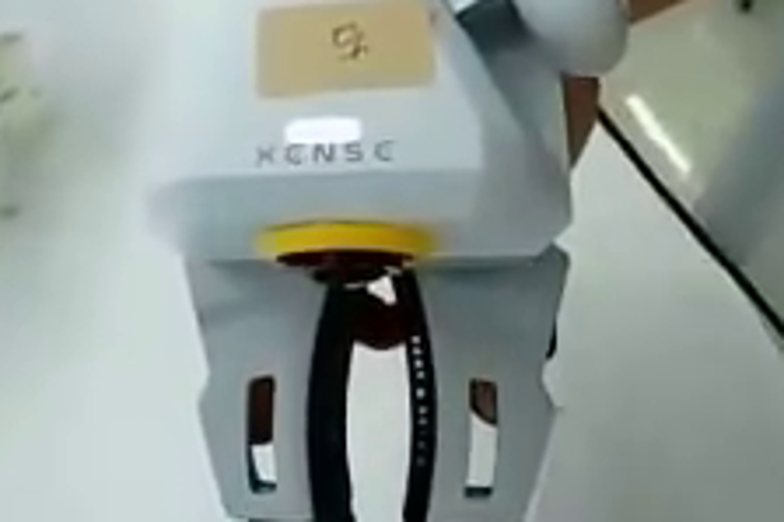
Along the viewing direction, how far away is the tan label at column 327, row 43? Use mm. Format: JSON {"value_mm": 102}
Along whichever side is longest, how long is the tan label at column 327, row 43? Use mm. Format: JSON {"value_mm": 25}
